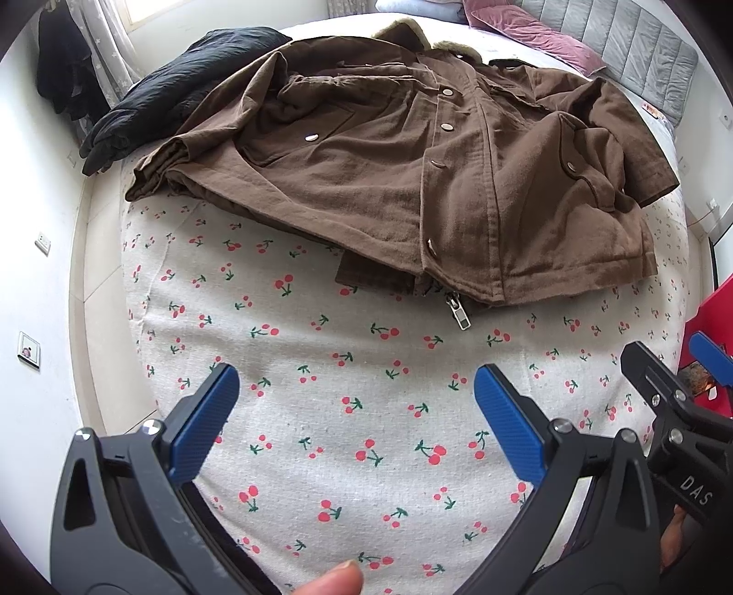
Which is the more faraway one, the cherry-print sheet at x=344, y=434 or the black garment at x=151, y=95? Return JSON.
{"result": "black garment"}
what is distance of the large brown jacket at x=390, y=151 to the camera
I need it in centimeters. Return JSON.
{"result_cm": 26.4}
Are the camera and the point at x=136, y=147 separated by more than 60 centimeters? Return JSON.
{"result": false}
The point at x=131, y=216 closer than the point at x=509, y=359? Return JSON.
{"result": false}
What's the distance to the point at x=321, y=332 from the camera position, in centimeters? Return JSON.
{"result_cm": 18.5}
I'm trying to figure out if the point at x=543, y=310 or the point at x=290, y=133 is closer to the camera. Which? Return JSON.
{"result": "point at x=543, y=310"}
